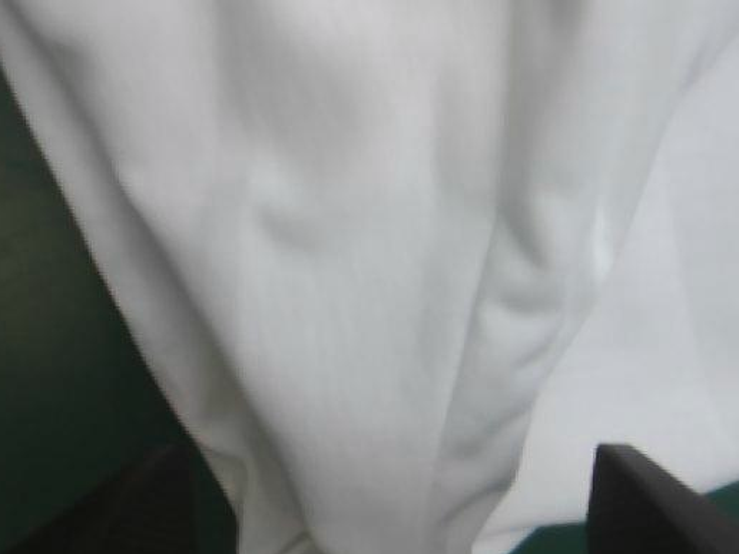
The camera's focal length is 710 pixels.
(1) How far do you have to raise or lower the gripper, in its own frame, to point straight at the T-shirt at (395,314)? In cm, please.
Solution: up by 2.5 cm
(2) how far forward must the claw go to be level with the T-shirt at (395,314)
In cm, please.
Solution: 1.9 cm
